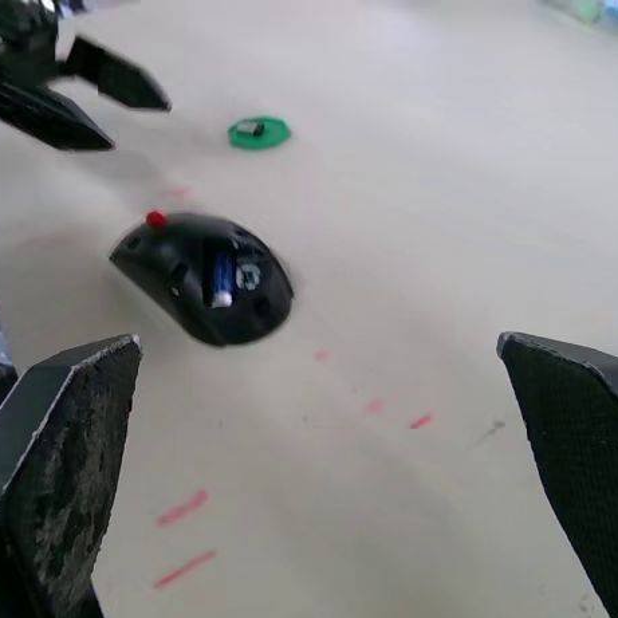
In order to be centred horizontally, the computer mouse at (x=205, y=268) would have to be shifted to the right.
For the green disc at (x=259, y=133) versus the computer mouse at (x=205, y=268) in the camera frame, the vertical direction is up.
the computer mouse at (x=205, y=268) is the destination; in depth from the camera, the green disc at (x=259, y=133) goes closer
